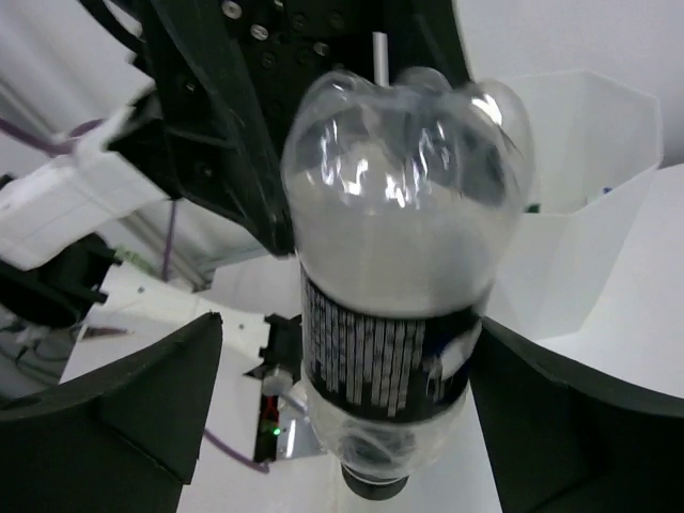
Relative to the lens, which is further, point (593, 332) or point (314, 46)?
point (593, 332)

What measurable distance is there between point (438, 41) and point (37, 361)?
141.8cm

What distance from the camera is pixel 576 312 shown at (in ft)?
1.705

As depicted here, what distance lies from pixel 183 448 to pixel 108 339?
900mm

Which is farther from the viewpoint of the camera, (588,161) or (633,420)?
(588,161)

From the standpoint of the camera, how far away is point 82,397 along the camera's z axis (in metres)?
0.078

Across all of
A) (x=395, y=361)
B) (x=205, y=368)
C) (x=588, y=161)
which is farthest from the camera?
(x=588, y=161)

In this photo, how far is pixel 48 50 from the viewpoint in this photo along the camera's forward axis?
591mm

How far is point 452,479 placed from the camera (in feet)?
1.666

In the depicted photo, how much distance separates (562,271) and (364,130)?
15.62 inches

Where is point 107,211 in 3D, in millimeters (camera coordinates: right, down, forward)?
(-182, -38, 313)

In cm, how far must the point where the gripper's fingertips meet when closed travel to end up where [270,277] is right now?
69.2

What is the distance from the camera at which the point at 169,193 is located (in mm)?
290

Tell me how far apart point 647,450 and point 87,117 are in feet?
2.647

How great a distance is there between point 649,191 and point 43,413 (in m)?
0.793

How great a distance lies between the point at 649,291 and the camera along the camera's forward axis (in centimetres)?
56.1

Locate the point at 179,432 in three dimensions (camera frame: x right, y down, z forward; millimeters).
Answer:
(-45, 45, 110)

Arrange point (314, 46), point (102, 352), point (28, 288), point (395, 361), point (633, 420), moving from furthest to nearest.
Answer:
point (102, 352) > point (28, 288) > point (314, 46) > point (395, 361) > point (633, 420)

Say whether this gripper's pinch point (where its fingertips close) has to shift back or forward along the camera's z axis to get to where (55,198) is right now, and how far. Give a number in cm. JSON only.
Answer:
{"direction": "forward", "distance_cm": 16.1}

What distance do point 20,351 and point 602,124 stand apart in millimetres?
1419

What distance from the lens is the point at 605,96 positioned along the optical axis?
429mm

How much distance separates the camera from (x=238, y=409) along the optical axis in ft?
2.184

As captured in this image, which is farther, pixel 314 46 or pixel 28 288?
pixel 28 288

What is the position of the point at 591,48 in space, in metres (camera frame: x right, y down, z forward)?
(0.360, -0.318, 0.619)

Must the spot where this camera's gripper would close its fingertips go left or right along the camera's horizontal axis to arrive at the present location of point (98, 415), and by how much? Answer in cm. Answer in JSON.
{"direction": "left", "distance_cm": 4.3}

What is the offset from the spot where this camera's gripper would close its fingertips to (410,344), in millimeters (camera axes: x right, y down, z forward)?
(18, -1, -43)

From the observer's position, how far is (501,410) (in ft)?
0.366
